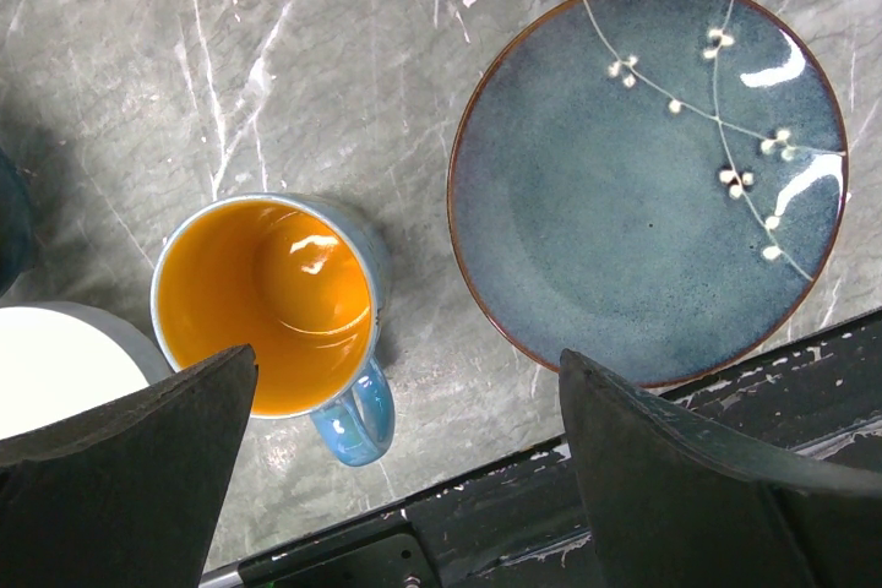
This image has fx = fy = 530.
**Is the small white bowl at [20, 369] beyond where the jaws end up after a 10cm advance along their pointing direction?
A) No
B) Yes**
A

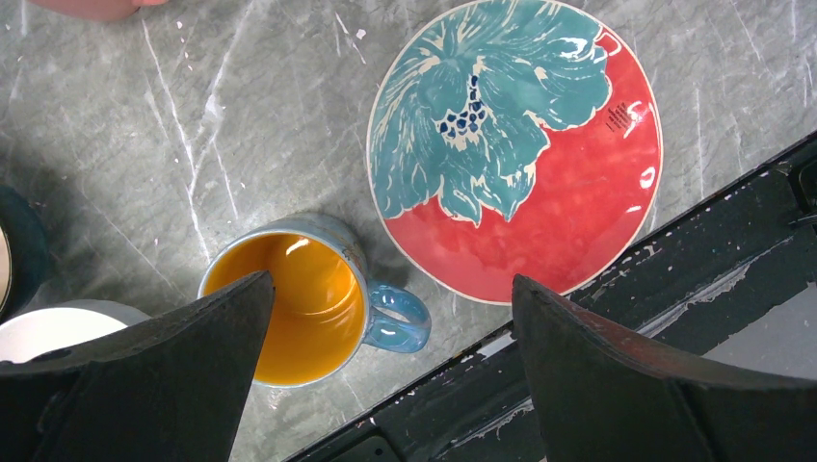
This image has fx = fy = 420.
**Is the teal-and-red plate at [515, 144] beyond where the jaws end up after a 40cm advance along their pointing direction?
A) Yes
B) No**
B

